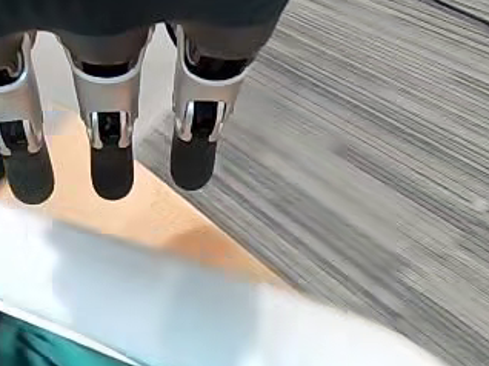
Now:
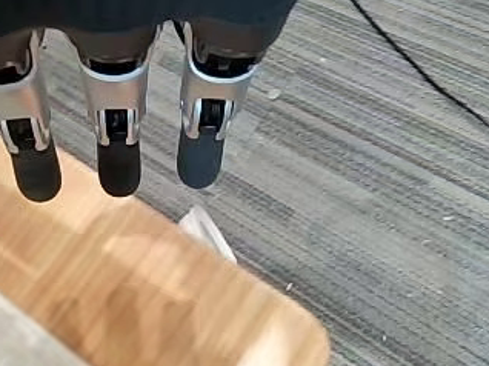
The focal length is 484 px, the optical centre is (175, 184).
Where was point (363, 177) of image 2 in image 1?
out of view
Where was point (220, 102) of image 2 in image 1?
on the gripper
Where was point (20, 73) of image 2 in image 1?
on the gripper
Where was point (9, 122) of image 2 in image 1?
on the gripper
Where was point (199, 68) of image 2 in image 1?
on the gripper
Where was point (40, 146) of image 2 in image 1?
on the gripper
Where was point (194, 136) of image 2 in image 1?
on the gripper
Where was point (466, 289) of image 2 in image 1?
out of view
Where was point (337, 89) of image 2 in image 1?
out of view
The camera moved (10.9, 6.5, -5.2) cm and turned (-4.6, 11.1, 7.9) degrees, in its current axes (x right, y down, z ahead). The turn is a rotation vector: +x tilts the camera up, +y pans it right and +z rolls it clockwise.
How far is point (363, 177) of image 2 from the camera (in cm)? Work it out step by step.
In image 1: out of view, so can't triangulate
Depth by eye ~ 67.5 cm
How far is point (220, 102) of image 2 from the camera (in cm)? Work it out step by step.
In image 1: it moves with the camera, so can't triangulate
Depth by eye ~ 11.7 cm
